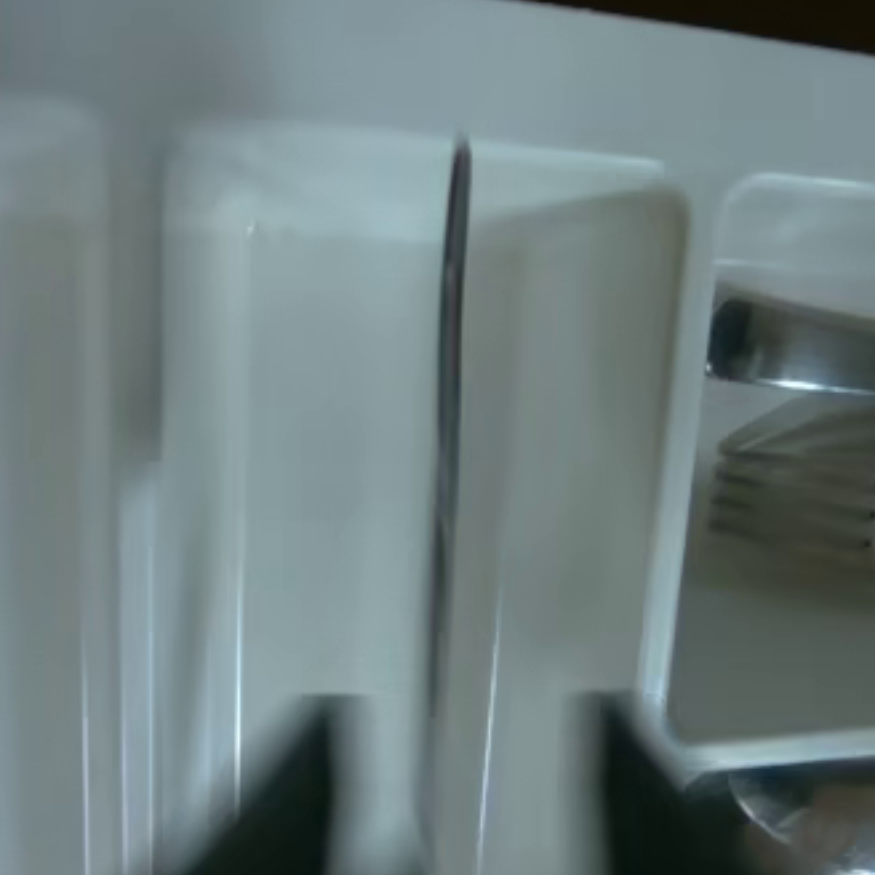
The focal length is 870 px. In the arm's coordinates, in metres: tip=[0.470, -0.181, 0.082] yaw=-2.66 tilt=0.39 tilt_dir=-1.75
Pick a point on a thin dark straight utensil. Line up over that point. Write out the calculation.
Thin dark straight utensil: pixel (452, 430)
Going straight down, the gripper lands at: (367, 528)
Offset right in the image ≈ 0.017 m
Offset up in the image ≈ 0.020 m
Image right, in the arm's axes = (cos(yaw), sin(yaw)) = (cos(-2.66), sin(-2.66)) = (-0.886, -0.463)
Image up, in the arm's axes = (-sin(yaw), cos(yaw)) = (0.463, -0.886)
Move = offset right · image right + offset up · image up = 0.017 · (-0.886, -0.463) + 0.020 · (0.463, -0.886) = (-0.006, -0.026) m
Goal = tip + move = (0.470, -0.181) + (-0.006, -0.026) = (0.464, -0.207) m
Length of the move = √((-0.006)² + (-0.026)²) = 0.027 m
Lined up already (within 0.02 m)? 0.027 ≥ 0.02, so no
